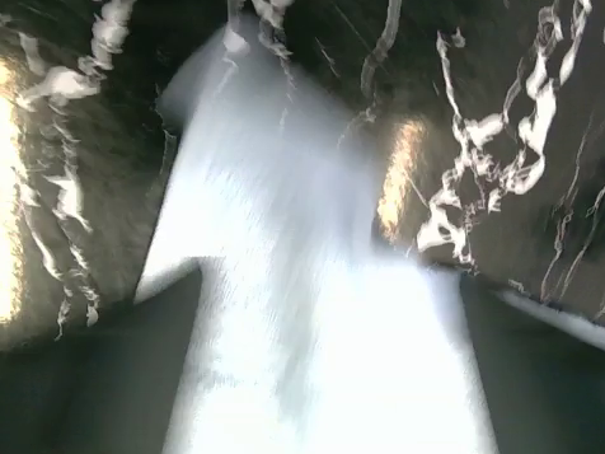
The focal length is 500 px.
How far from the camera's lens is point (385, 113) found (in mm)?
195

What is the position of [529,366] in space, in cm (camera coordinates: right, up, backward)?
(4.0, -2.5, -8.5)

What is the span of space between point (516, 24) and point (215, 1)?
0.120m

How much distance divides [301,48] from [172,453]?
0.434 ft

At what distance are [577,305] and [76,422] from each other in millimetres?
290

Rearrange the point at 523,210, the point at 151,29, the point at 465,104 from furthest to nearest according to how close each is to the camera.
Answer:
the point at 523,210 → the point at 465,104 → the point at 151,29

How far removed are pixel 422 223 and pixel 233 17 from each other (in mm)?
121

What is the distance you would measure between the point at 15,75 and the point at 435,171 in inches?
6.29

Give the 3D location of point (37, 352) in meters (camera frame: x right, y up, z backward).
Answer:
(-0.039, -0.019, -0.077)

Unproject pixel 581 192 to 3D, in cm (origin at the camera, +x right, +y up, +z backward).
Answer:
(14.4, 1.8, -24.5)

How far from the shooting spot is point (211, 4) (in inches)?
6.33

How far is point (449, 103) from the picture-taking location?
0.201 m

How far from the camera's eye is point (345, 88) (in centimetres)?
18.6

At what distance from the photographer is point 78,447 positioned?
76mm

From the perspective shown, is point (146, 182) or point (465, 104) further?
point (465, 104)

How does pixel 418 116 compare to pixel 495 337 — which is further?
pixel 418 116

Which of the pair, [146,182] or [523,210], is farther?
[523,210]

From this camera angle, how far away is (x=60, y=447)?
0.072m

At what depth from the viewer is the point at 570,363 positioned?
2.78 inches

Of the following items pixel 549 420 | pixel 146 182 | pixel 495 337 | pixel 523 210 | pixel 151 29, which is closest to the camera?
pixel 549 420

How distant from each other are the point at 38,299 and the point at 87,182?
5.1cm

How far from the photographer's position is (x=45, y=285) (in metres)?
0.191

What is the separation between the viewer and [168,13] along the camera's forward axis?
159 mm
